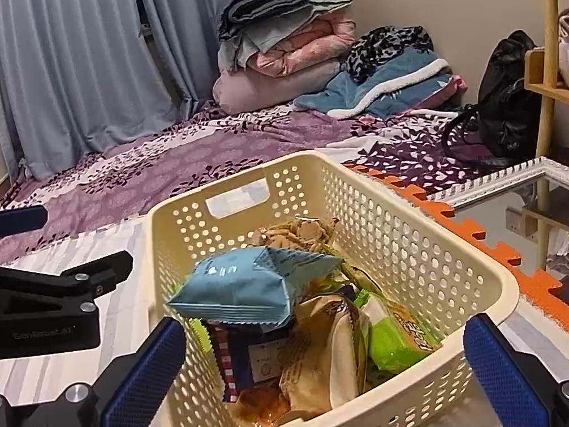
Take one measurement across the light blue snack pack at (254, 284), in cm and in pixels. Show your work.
Real size ≈ 4.0 cm
Edge pixels: (248, 324), (260, 247)
Apparent size = √((260 - 248)² + (324 - 247)²) = 78 px
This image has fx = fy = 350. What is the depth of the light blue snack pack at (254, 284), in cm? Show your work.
Distance from the camera = focal length · real size / apparent size = 350 · 4.0 / 78 = 17.9 cm
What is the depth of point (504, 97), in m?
0.655
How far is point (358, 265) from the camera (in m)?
0.350
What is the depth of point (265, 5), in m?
1.134
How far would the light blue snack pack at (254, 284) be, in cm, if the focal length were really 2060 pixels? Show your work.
Distance from the camera = focal length · real size / apparent size = 2060 · 4.0 / 78 = 105.6 cm
